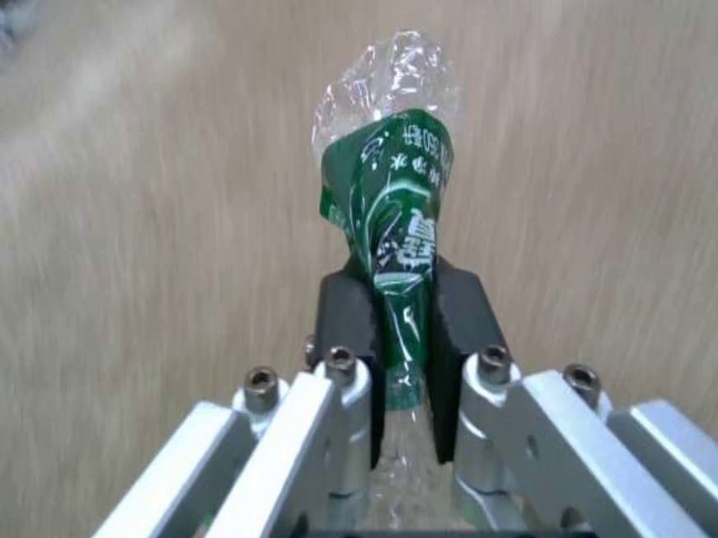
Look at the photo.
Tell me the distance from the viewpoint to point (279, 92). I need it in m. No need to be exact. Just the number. 0.39
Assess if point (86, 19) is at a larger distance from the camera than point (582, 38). yep
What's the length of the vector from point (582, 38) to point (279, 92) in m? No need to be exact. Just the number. 0.26
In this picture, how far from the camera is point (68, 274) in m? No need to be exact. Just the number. 0.35
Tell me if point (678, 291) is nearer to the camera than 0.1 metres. nope
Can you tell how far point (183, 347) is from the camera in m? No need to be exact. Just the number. 0.26
